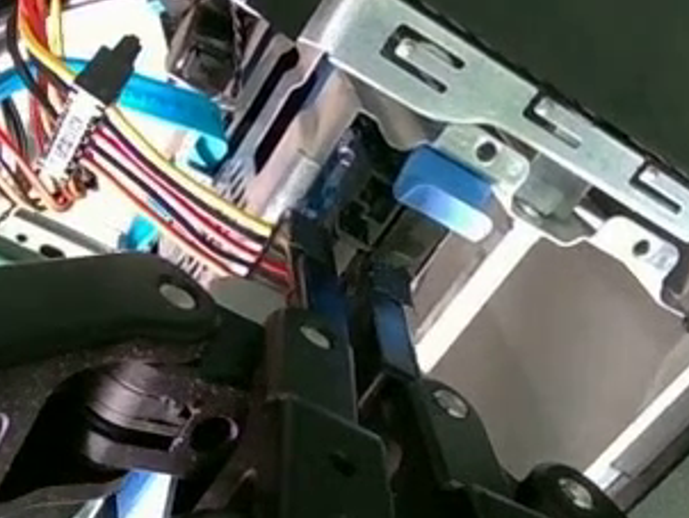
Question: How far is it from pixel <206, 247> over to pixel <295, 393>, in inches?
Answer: Roughly 2.3 in.

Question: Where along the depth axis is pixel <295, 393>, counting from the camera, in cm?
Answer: Depth: 10.4 cm.

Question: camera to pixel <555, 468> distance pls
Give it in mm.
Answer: Around 126 mm.

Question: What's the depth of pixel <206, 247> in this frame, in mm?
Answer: It's about 157 mm away.

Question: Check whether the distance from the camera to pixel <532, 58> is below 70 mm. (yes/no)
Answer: no

